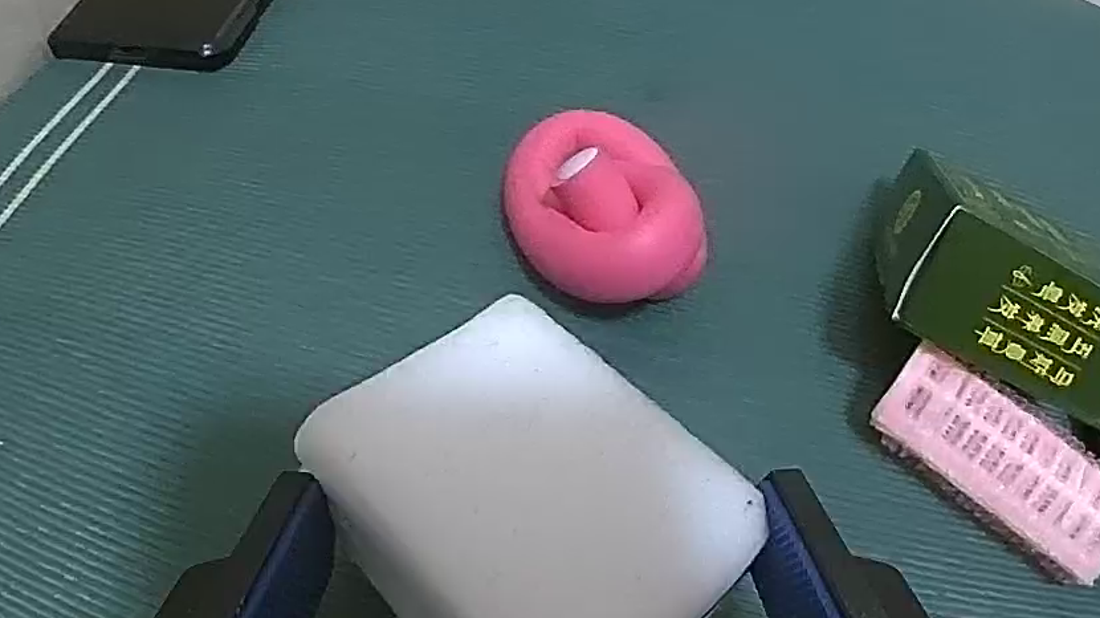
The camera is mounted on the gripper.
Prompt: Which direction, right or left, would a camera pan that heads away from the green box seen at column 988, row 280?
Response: Left

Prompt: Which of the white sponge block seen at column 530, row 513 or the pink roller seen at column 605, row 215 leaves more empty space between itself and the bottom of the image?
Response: The pink roller

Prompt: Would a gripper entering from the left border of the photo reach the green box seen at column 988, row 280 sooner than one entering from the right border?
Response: No

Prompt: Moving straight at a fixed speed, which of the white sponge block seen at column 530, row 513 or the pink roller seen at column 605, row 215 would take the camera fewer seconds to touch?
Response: The white sponge block

